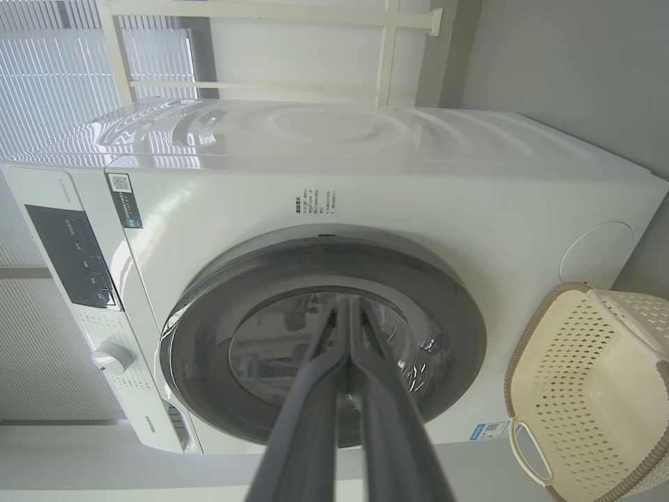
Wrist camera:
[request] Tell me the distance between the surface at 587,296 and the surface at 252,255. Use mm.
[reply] Roughly 435 mm in a straight line.
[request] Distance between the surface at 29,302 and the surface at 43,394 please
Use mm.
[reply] My estimate is 604 mm.
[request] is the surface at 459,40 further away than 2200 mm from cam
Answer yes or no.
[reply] no
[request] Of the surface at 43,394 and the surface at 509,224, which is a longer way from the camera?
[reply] Looks like the surface at 43,394.
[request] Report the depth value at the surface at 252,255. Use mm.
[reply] Approximately 401 mm.
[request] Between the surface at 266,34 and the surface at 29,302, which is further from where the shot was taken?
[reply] The surface at 29,302, I'd say.
